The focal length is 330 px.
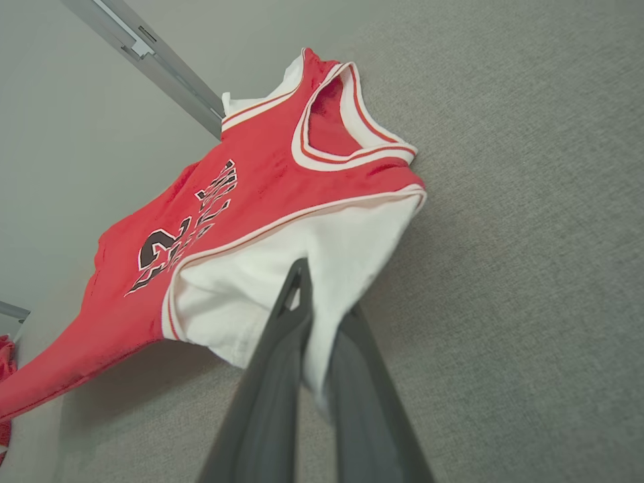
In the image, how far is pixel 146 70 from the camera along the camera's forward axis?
628 millimetres

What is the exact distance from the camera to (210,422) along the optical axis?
0.704ft

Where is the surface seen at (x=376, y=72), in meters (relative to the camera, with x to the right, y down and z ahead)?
(0.050, -0.158, 0.310)

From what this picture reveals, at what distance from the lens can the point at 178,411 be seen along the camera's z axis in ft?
0.760

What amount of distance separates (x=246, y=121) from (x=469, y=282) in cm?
30.1

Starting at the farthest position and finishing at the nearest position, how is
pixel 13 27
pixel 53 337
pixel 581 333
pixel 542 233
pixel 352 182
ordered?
pixel 13 27 → pixel 53 337 → pixel 352 182 → pixel 542 233 → pixel 581 333

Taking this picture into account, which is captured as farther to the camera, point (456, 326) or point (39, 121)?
point (39, 121)

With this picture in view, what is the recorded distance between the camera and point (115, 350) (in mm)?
214

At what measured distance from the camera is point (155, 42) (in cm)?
60.4

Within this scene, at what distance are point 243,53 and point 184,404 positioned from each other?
656 mm

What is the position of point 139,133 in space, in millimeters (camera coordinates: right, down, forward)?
(-410, -243, 715)

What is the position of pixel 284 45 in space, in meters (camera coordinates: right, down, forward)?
(-0.076, -0.397, 0.658)

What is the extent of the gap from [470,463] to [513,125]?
0.183 m

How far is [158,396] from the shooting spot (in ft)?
0.817

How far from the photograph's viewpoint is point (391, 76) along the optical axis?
0.961ft

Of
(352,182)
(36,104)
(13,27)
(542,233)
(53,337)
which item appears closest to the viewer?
(542,233)

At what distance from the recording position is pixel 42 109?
24.83 inches

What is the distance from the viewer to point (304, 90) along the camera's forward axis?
0.328 m

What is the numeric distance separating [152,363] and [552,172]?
31.1 cm

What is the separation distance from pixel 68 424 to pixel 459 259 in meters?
0.379

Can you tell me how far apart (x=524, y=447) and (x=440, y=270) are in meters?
0.084

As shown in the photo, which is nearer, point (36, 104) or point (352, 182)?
point (352, 182)

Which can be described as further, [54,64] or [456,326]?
[54,64]
